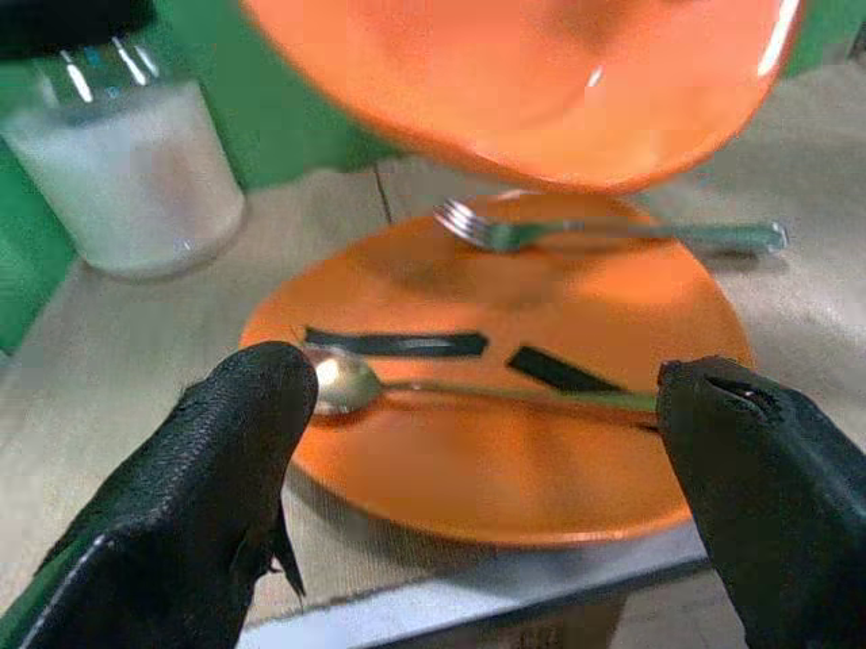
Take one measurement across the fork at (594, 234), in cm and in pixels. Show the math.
Actual span ≈ 17.5 cm
Edge pixels: (442, 224), (785, 247)
Span in pixels = √((785 - 442)² + (247 - 224)²) = 344 px
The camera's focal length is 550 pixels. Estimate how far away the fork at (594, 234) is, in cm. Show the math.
Depth = focal length · actual span / span in pixels = 550 · 17.5 / 344 = 28.0 cm
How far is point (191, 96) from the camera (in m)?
0.326
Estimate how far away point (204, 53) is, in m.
0.352
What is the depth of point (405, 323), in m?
0.265
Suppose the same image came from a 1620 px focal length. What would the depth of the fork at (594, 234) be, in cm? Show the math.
Depth = focal length · actual span / span in pixels = 1620 · 17.5 / 344 = 82.4 cm
